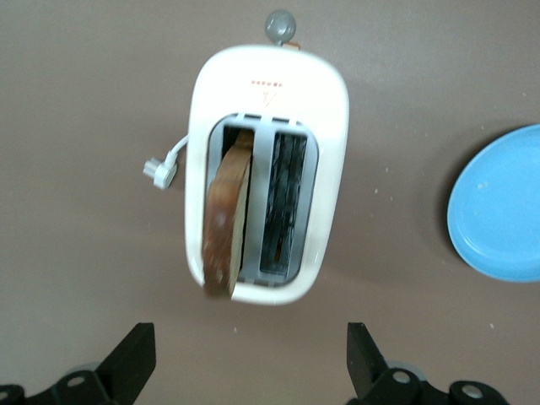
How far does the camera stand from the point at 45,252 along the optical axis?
50.7cm

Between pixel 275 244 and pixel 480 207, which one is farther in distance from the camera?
pixel 480 207

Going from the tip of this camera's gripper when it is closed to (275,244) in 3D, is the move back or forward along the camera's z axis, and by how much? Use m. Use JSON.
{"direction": "forward", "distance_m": 0.133}

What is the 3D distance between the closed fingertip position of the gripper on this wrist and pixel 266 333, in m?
0.377

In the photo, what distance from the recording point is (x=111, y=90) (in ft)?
1.366

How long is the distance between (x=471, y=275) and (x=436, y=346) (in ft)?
0.414

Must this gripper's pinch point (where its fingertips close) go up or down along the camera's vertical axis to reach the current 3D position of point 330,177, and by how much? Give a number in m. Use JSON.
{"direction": "up", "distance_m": 0.085}

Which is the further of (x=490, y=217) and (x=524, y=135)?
(x=490, y=217)

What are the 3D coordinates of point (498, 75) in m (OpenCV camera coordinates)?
(0.255, -0.148, 0.366)

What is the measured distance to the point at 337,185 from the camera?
27.2 centimetres

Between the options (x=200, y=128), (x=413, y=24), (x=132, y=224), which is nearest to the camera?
(x=200, y=128)

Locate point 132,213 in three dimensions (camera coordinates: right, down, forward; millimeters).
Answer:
(-201, 10, 469)

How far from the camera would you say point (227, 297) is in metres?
0.249

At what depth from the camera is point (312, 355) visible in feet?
1.703

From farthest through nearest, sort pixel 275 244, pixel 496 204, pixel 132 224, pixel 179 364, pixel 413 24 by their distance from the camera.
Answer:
1. pixel 179 364
2. pixel 132 224
3. pixel 496 204
4. pixel 413 24
5. pixel 275 244

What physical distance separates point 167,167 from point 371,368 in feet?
1.194

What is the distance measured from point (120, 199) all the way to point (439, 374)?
0.550 meters

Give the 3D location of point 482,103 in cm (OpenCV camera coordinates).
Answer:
(24.4, -12.0, 37.7)

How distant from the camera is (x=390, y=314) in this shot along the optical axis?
0.480 m

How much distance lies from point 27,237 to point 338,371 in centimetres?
53.4

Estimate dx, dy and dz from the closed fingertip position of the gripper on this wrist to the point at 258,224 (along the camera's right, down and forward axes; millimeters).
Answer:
(-2, -47, 120)

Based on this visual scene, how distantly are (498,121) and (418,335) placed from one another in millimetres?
316

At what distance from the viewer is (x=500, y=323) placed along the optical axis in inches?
18.38

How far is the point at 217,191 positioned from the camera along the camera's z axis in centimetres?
21.2

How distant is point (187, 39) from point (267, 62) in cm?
20.2

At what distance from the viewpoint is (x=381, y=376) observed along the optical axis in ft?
0.348
